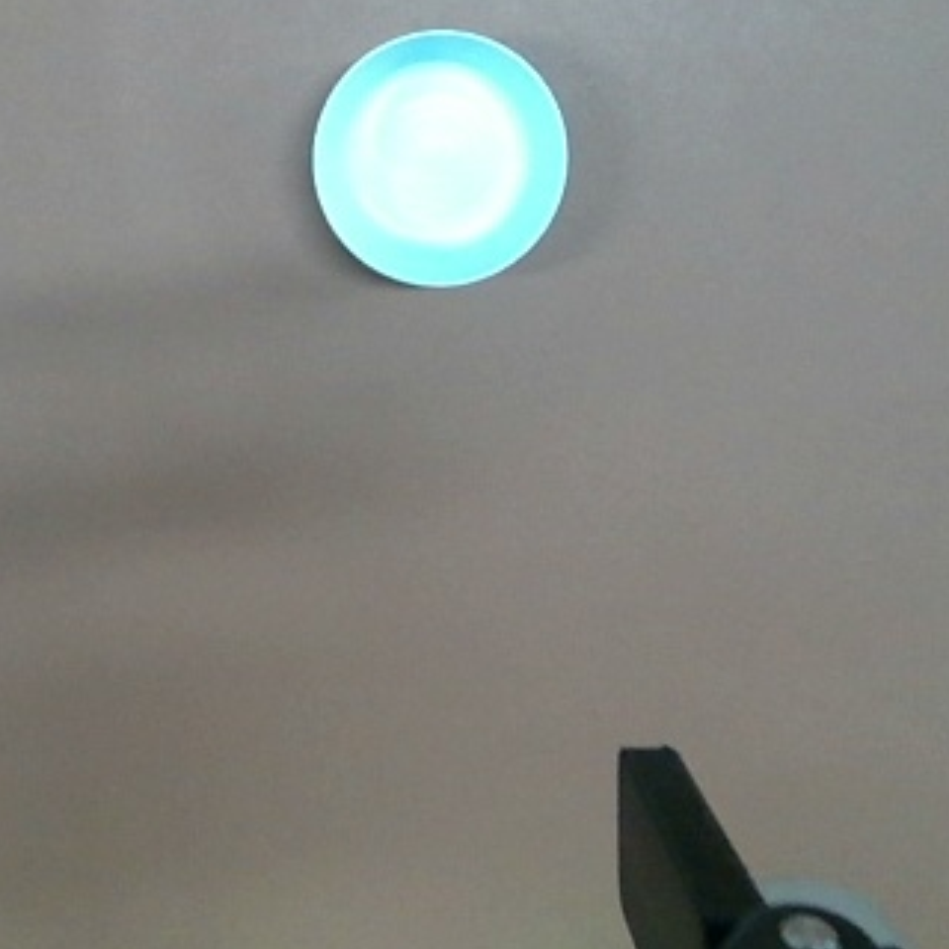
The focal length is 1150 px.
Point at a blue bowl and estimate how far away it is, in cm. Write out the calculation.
Location: (440, 155)
Opposite edges: (312, 158), (567, 158)
Apparent span = 567 - 312 = 255 px
Real span ~ 12.6 cm
Distance from the camera = focal length * real span / apparent span = 1150 * 12.6 / 255 = 56.8 cm
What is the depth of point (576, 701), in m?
0.638
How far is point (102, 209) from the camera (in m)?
0.593
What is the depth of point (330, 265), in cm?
59.7
